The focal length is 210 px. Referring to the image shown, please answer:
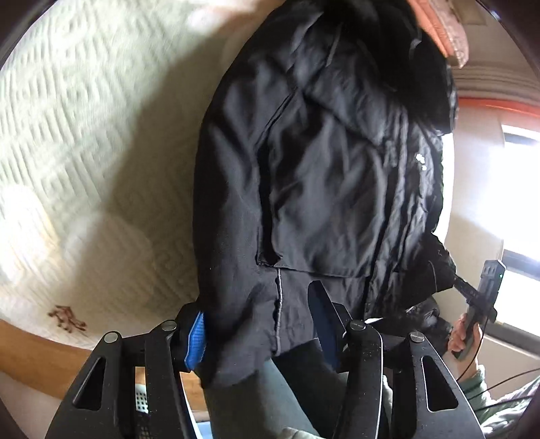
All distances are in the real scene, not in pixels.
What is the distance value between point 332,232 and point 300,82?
0.437 feet

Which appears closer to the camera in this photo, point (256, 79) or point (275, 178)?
point (256, 79)

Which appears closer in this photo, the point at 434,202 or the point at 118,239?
the point at 118,239

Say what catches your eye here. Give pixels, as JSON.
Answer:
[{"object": "pink pillow", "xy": [442, 30]}]

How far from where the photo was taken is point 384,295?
0.954ft

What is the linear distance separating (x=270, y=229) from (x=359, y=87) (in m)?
0.18

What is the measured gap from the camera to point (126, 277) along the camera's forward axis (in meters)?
0.12

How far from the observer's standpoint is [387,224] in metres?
0.24

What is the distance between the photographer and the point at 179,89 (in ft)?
0.37

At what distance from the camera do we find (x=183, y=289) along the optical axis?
0.15 m

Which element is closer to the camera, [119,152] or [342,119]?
[119,152]

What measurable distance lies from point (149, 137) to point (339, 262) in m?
0.20

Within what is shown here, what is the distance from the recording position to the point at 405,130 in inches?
9.49

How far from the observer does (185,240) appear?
0.14 meters

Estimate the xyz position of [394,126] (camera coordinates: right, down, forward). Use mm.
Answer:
(177, -142, 222)

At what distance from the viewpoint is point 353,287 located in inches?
9.56

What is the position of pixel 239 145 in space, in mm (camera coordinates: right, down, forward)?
(-17, -50, 117)
